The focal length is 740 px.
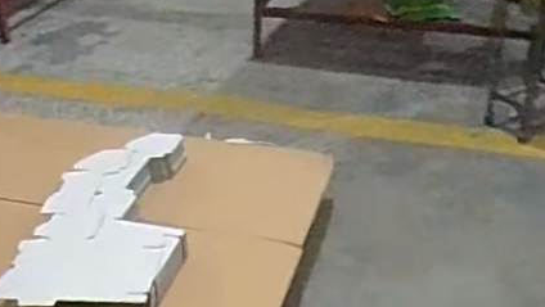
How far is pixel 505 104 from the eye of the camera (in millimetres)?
2592

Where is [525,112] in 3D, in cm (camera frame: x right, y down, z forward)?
(86.2, -14.0, 254.7)

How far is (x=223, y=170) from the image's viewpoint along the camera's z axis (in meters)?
2.099

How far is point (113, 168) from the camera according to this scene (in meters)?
2.037

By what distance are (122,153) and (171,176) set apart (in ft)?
0.600

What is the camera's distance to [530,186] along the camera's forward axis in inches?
89.58

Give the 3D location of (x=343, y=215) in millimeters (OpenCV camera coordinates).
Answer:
(208, 180, 2156)

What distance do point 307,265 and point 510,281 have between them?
1.724 feet

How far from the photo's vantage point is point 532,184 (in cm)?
228.2

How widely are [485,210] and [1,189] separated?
1410 millimetres

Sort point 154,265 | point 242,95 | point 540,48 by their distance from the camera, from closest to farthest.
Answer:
point 154,265, point 540,48, point 242,95

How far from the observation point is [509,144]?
255.8 cm

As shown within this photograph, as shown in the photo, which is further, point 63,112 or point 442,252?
point 63,112

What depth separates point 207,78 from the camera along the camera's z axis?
290.4 cm

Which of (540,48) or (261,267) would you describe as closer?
(261,267)

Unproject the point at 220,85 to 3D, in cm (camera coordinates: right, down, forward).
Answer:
(-20.4, -26.6, 287.7)

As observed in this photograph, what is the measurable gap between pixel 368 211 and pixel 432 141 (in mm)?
509

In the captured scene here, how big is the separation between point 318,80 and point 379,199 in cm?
74.3

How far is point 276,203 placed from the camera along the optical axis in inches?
79.67

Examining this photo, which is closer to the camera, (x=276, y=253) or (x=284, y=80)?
(x=276, y=253)

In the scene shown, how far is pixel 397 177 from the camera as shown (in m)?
2.343

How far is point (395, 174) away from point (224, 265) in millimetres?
773

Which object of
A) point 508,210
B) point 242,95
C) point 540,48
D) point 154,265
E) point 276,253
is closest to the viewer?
point 154,265
